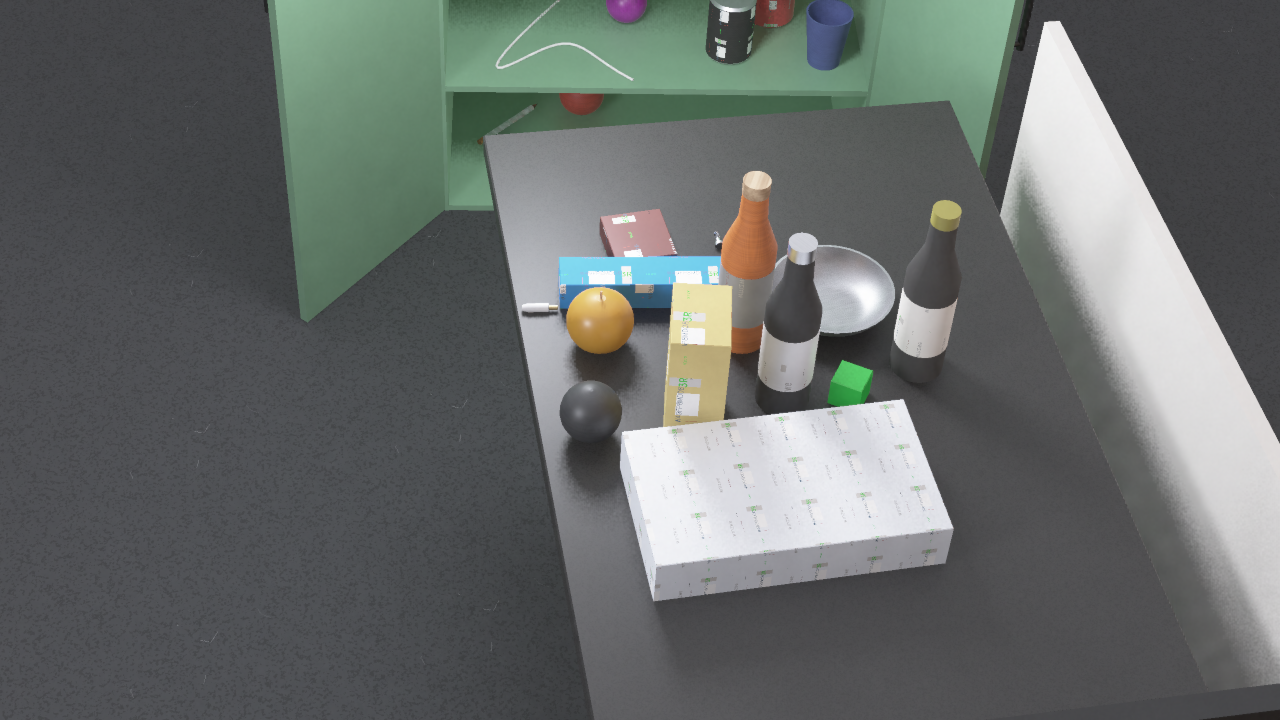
What's the depth of the bowl near (848, 290) in this frame? (Unit: m) Just the number.
Answer:
2.36
what depth is the bottle near (928, 300) at
(Unit: m) Just the number.
Answer:
2.18
How far away does the box near (698, 354) sit from the point where this was shot? (Unit: m) Just the number.
Answer:
2.07
